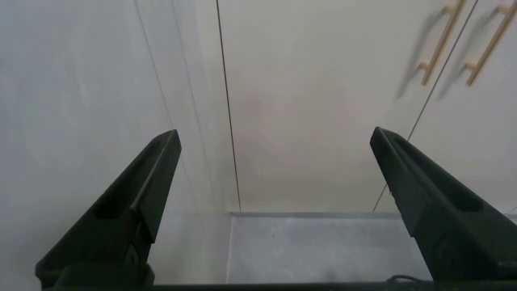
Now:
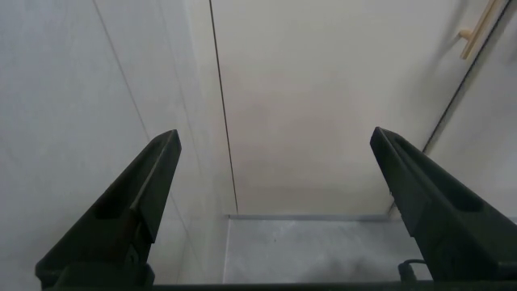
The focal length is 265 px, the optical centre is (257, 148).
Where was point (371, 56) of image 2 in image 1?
[350, 83]
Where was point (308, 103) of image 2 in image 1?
[300, 119]
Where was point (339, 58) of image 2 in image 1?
[325, 85]
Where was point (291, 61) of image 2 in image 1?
[286, 87]
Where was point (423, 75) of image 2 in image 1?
[394, 97]
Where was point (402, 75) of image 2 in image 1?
[377, 97]
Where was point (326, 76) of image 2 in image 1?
[315, 98]
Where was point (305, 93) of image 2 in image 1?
[298, 111]
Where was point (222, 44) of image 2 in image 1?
[231, 75]
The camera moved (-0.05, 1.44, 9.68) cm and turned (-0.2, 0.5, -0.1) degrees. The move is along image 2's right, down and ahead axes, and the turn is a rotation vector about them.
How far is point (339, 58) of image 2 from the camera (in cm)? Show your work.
Match in image 1: (325, 85)
Lens distortion: small
With the camera's turn undone = (325, 85) rotated by (0.2, -0.5, 0.1) degrees = (323, 84)
Parallax in y = 84 - 58 = 26 px
Pixels from centre = 84 - 148 = -64 px
Depth = (focal length * move down - pixels from centre * move ahead) / parallax = (265 * 1.44 - (-64) * 9.68) / 26 = (381.6 - (-619.52)) / 26 = 1001.12 / 26 = 38.5 cm
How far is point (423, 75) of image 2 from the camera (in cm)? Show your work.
Match in image 1: (394, 97)
Lens distortion: small
With the camera's turn undone = (394, 97) rotated by (0.2, -0.5, 0.1) degrees = (391, 97)
Parallax in x = 391 - 423 = -32 px
Pixels from centre = 391 - 257 = 134 px
Depth = (focal length * move right - pixels from centre * move ahead) / parallax = (265 * (-0.05) - 134 * 9.68) / (-32) = (-13.25 - 1297.12) / (-32) = -1310.37 / (-32) = 40.9 cm
